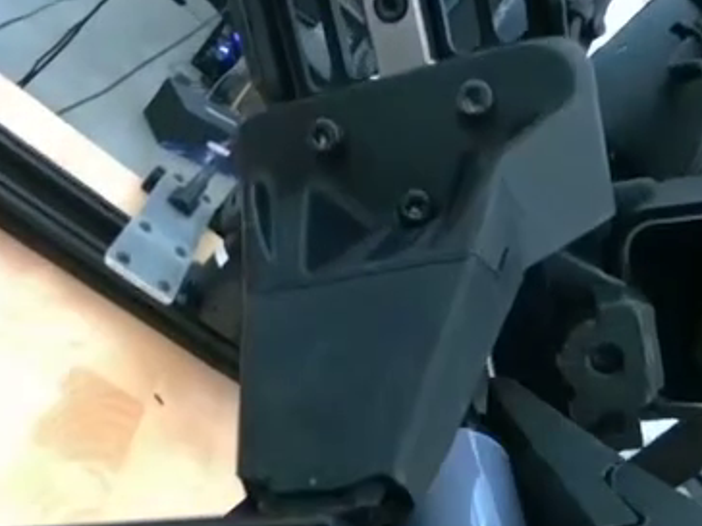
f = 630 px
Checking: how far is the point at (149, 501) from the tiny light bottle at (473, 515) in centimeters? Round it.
around 28cm
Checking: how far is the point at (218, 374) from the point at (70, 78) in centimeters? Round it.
around 261cm
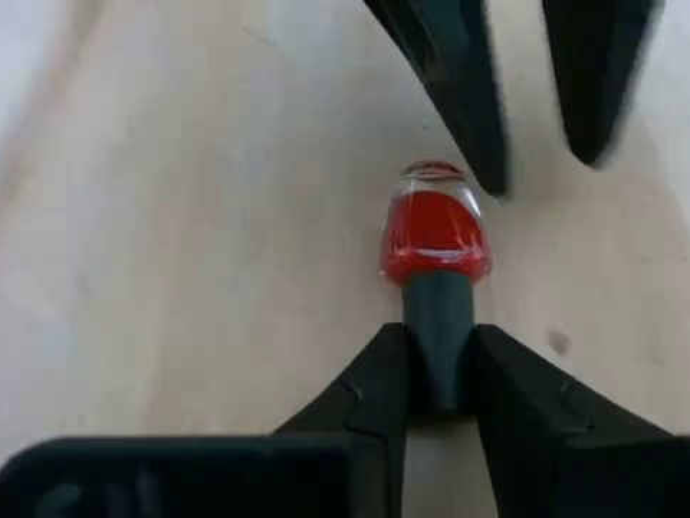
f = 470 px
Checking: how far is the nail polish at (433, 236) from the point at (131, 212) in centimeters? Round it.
around 7cm
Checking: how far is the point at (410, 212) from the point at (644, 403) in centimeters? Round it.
around 7cm
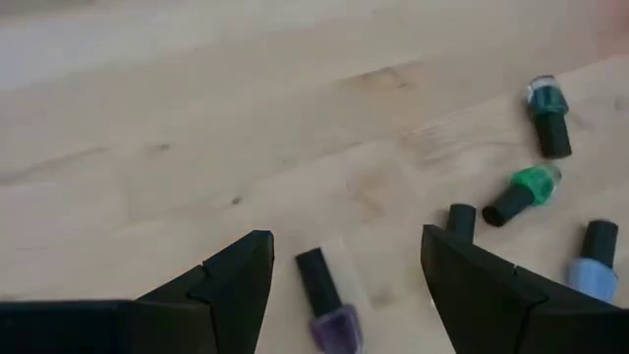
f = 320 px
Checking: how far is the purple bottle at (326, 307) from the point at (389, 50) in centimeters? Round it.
around 18cm
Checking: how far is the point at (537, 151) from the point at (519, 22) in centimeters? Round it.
around 12cm
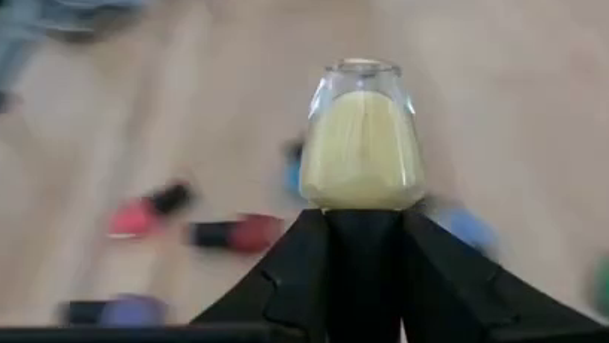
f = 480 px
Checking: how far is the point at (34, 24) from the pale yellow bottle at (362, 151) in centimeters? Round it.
around 59cm
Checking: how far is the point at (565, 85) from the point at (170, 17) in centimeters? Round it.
around 40cm
